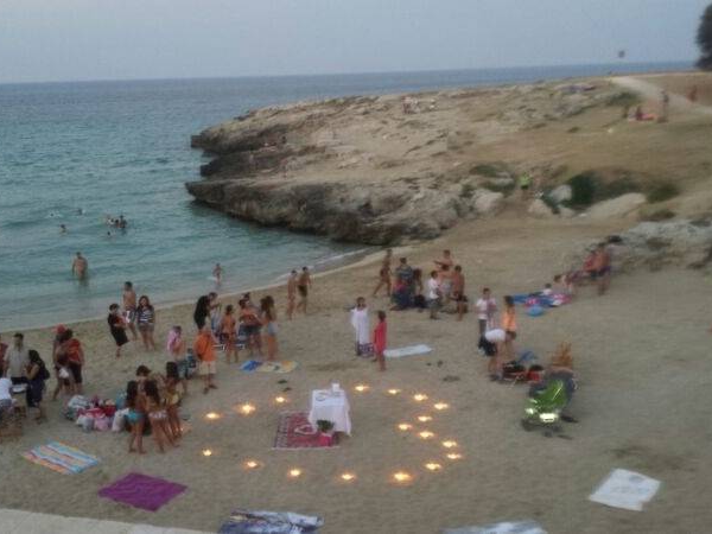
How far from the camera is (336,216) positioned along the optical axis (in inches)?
1302

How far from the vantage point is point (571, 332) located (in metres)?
16.8

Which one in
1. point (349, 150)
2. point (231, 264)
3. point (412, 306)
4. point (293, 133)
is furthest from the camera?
point (293, 133)

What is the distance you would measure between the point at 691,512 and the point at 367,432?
505cm

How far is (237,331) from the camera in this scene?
1661cm

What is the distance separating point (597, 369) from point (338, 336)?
6.09 m

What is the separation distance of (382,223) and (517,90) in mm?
28154

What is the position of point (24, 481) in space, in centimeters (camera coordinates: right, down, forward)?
(-496, 321, 1126)

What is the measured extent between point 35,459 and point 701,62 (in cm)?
4261

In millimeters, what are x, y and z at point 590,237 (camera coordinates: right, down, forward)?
(7719, -958, 24534)

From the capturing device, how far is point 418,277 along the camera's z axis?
65.6 ft

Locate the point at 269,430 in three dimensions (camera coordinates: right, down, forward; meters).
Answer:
(-1.46, 2.77, 12.71)

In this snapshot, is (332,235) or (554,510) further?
(332,235)

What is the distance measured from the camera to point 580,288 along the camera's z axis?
20.1m

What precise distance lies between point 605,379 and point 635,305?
475 centimetres

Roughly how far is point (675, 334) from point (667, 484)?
21.3ft

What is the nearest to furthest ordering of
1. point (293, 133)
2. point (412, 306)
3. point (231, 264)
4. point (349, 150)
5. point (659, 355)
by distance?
1. point (659, 355)
2. point (412, 306)
3. point (231, 264)
4. point (349, 150)
5. point (293, 133)

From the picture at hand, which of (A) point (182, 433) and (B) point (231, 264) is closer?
(A) point (182, 433)

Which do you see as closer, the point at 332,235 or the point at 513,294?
the point at 513,294

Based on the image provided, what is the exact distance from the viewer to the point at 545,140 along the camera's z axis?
3848cm

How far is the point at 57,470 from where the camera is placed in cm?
1149

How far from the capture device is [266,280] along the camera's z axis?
2707 cm

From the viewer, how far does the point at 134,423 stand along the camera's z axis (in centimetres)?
1190
